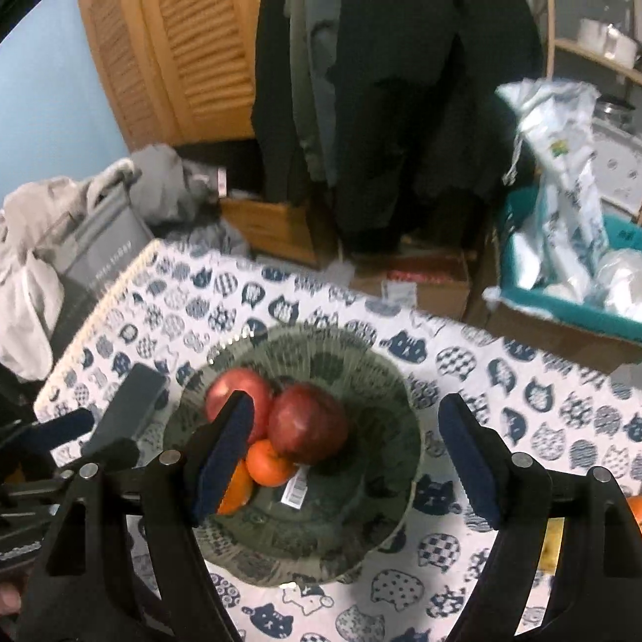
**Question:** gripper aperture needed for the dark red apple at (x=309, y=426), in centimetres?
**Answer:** 6.5 cm

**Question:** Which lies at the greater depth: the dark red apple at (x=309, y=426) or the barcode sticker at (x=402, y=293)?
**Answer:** the barcode sticker

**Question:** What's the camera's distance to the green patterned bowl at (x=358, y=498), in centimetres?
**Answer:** 23.4 cm

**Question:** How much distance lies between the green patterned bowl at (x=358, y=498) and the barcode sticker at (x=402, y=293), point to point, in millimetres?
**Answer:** 480 mm

